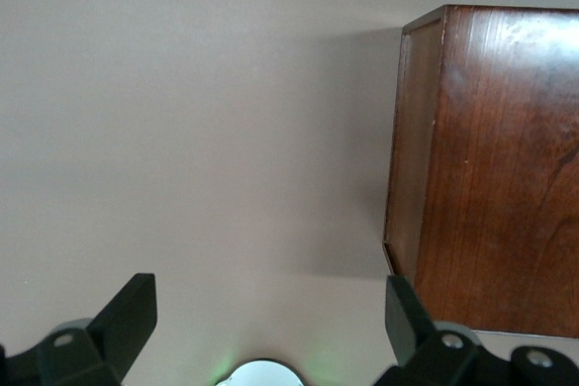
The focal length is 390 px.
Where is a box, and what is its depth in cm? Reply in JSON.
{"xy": [513, 165], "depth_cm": 39.0}
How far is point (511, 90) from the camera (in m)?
0.38
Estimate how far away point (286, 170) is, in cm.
63.0
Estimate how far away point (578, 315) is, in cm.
41.6
